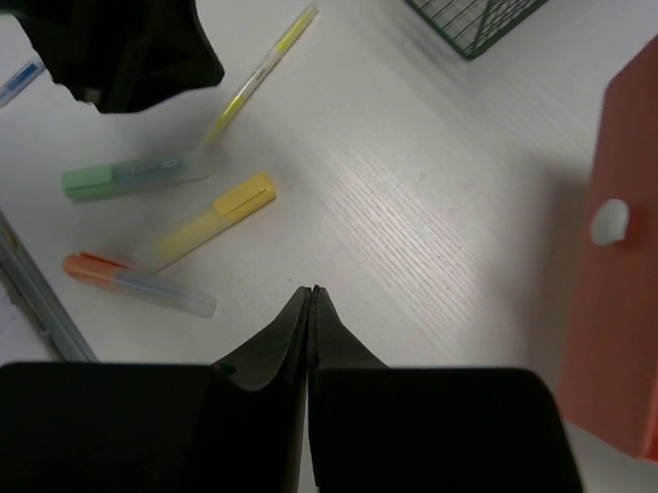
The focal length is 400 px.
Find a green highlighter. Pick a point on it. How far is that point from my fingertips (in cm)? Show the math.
Where the fingertips would meet: pixel (312, 297), depth ≈ 14.9 cm
Green highlighter: pixel (131, 177), depth ≈ 31.1 cm
Forward = object depth - fingertip depth = 31.1 - 14.9 = 16.2 cm
Right of the fingertips ≈ -14.8 cm
Down from the fingertips ≈ -7.5 cm
Straight-line distance = √(forward² + right² + down²) = √(16.2² + (-14.8)² + (-7.5)²) = 23.2 cm
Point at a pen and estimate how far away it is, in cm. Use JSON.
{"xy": [302, 21], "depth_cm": 33.0}
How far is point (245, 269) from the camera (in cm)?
30.3
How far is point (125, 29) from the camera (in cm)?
16.8
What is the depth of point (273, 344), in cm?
9.2
